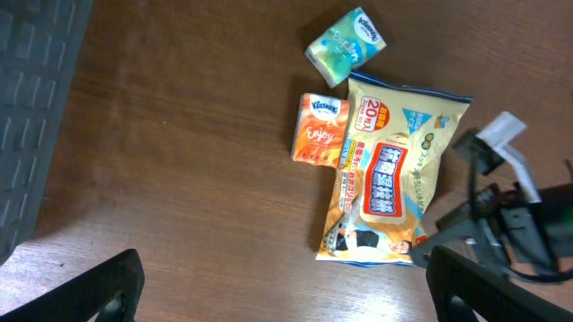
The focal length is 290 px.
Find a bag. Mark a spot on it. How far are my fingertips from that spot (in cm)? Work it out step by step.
Where the fingertips would meet: pixel (285, 264), depth ≈ 9.5 cm
Bag: pixel (405, 117), depth ≈ 31.9 cm
Forward = object depth - fingertip depth = 31.9 - 9.5 = 22.4 cm
Right of the fingertips ≈ 13.0 cm
Down from the fingertips ≈ -8.2 cm
Total distance = sqrt(forward^2 + right^2 + down^2) = sqrt(22.4^2 + 13.0^2 + (-8.2)^2) = 27.2 cm
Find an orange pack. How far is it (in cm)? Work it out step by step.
Location: (323, 111)
Edge pixels: (313, 163), (326, 96)
Apparent size = sqrt((326 - 313)^2 + (163 - 96)^2) = 68 px
Real size ≈ 7.3 cm
Depth = focal length * real size / apparent size = 290 * 7.3 / 68 = 31.1 cm
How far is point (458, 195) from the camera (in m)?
0.370
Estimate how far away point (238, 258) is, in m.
0.344
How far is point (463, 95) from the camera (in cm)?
36.0
